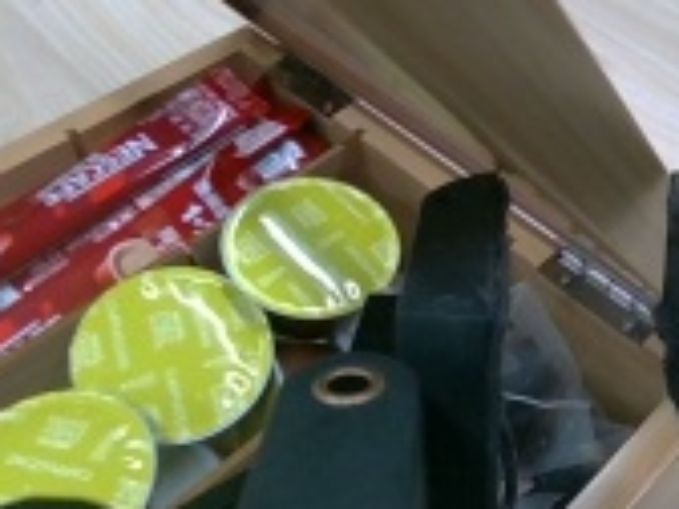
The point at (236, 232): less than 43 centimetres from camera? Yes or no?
yes

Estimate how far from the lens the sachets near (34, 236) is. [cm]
approx. 28.3 centimetres

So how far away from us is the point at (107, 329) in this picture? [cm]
approx. 26.2 centimetres

